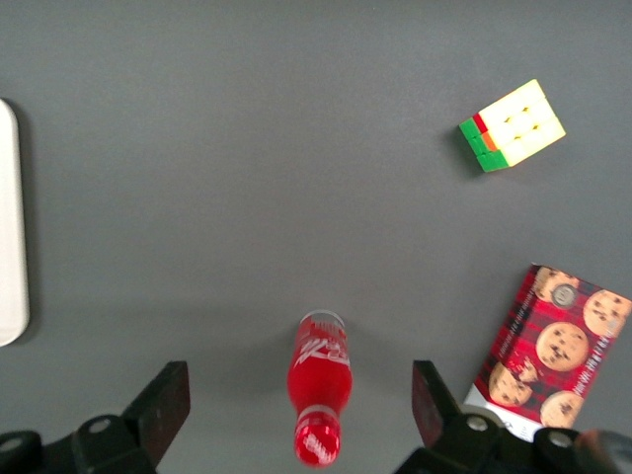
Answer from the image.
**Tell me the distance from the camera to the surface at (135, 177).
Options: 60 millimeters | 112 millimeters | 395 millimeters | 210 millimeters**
395 millimeters

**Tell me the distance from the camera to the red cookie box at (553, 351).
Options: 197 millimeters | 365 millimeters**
365 millimeters

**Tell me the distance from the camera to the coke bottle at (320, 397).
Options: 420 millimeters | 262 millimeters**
262 millimeters

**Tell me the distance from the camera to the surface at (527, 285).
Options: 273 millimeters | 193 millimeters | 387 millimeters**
387 millimeters

